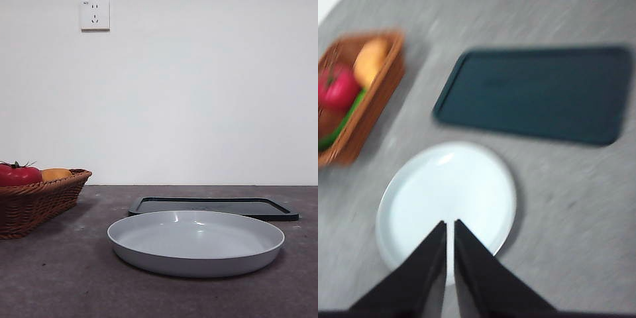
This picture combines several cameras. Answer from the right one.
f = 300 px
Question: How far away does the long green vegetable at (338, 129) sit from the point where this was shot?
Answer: 502 millimeters

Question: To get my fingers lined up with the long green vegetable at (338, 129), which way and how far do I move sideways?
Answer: 185 millimeters left

